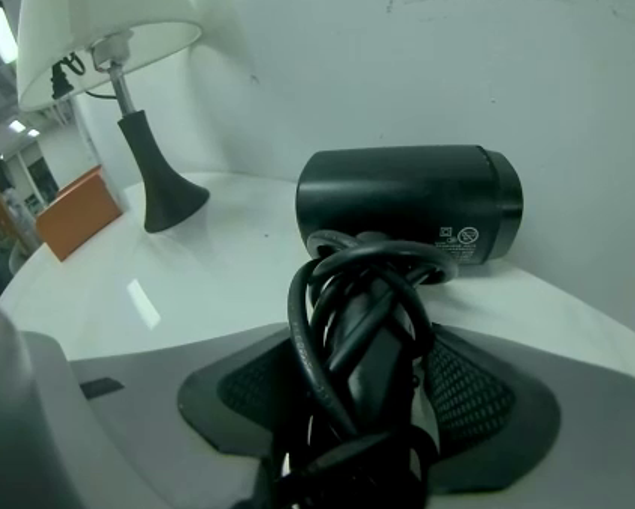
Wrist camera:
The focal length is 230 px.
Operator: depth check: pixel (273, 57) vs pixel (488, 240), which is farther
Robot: pixel (273, 57)
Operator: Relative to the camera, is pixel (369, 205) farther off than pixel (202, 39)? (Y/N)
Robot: N
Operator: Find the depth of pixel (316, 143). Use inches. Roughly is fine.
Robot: 8
